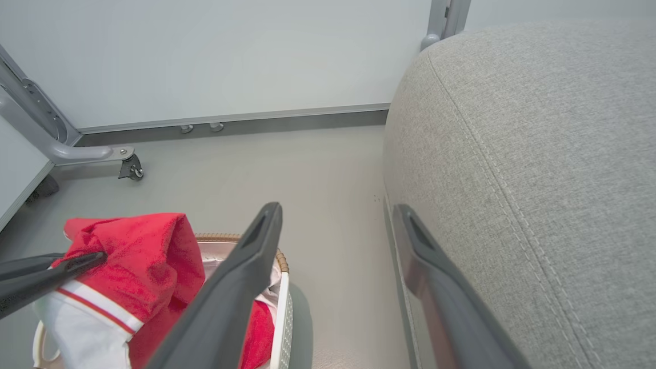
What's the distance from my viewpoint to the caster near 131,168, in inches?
It's roughly 26.3 inches from the lens.
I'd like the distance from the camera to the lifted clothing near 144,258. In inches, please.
Estimated at 9.1 inches.
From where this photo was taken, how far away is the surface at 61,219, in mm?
The depth is 645 millimetres.
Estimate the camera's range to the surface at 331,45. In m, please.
I'd estimate 0.602 metres.
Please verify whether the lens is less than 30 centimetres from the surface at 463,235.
yes
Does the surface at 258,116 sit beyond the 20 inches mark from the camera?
yes
